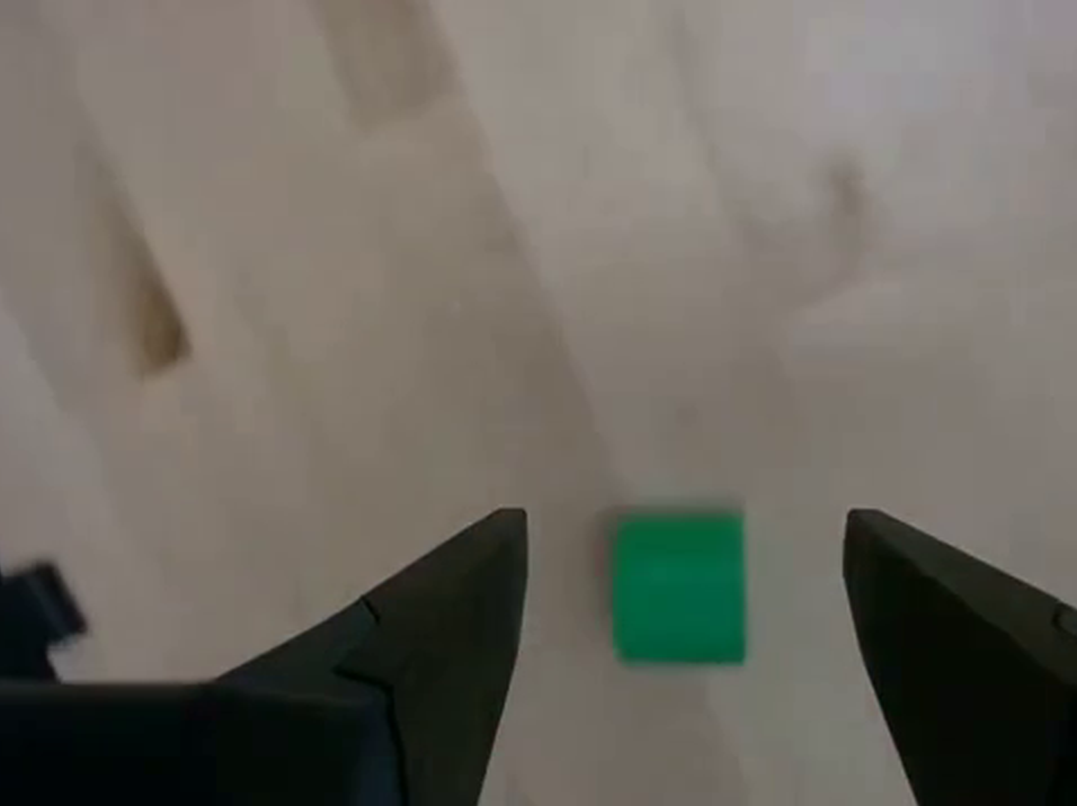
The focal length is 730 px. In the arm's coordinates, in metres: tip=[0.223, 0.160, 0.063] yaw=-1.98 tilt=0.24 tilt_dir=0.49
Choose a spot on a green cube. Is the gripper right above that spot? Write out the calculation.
Green cube: pixel (677, 588)
Where the gripper would land: (718, 428)
Error right in the image ≈ -0.007 m
Error up in the image ≈ -0.034 m
Image right, in the arm's axes = (cos(yaw), sin(yaw)) = (cos(-1.98), sin(-1.98)) = (-0.398, -0.917)
Image up, in the arm's axes = (-sin(yaw), cos(yaw)) = (0.917, -0.398)
Move = error right × image right + error up × image up = -0.007 × (-0.398, -0.917) + (-0.034) × (0.917, -0.398) = (-0.028, 0.020) m
Goal = tip + move = (0.223, 0.160) + (-0.028, 0.020) = (0.195, 0.180) m
Distance to move = √((-0.028)² + 0.020²) = 0.034 m
Lined up (within 0.02 m)? 0.034 ≥ 0.02, so no
